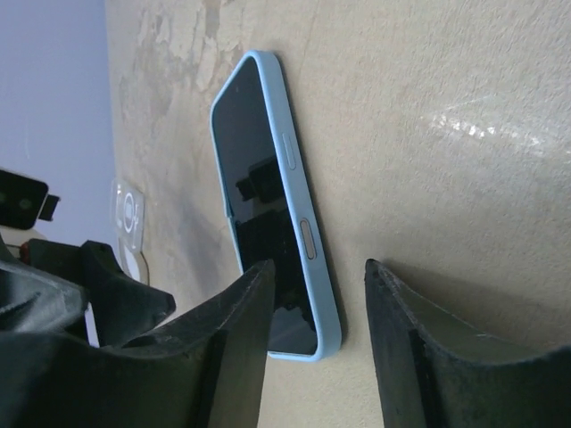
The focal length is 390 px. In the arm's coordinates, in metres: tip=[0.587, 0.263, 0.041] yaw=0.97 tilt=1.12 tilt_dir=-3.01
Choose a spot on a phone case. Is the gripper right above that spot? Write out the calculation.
Phone case: at (270, 71)
Spot straight below the gripper: (358, 279)
Error right in the picture ≈ -0.045 m
Error up in the picture ≈ 0.092 m
Picture right, in the arm's axes = (cos(yaw), sin(yaw)) = (cos(0.97), sin(0.97)) = (0.565, 0.825)
Picture up, in the arm's axes = (-sin(yaw), cos(yaw)) = (-0.825, 0.565)
Move = error right · picture right + error up · picture up = -0.045 · (0.565, 0.825) + 0.092 · (-0.825, 0.565) = (-0.101, 0.015) m
Target = tip + move = (0.587, 0.263) + (-0.101, 0.015) = (0.486, 0.278) m
Length of the move = √((-0.101)² + 0.015²) = 0.102 m
Lined up (within 0.02 m)? 0.102 ≥ 0.02, so no
